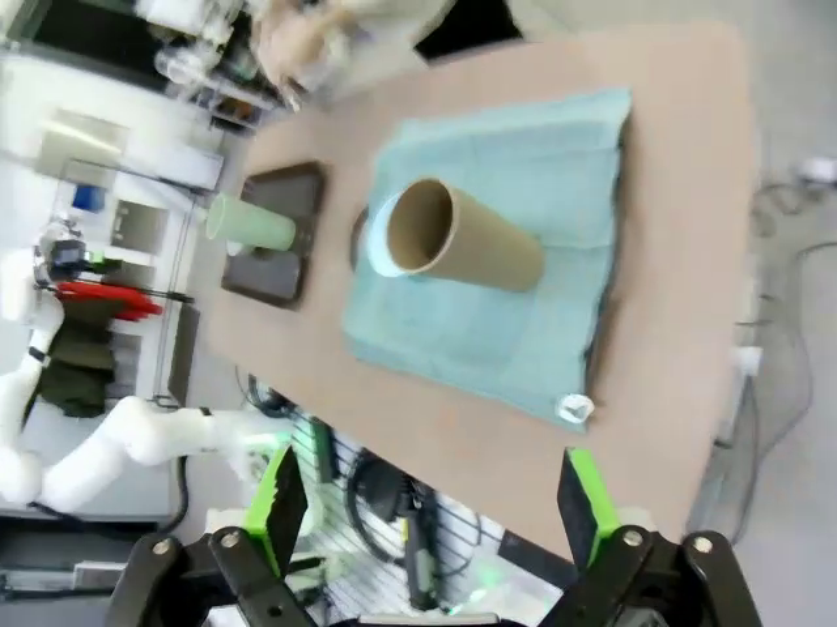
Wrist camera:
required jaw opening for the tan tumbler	75 mm.
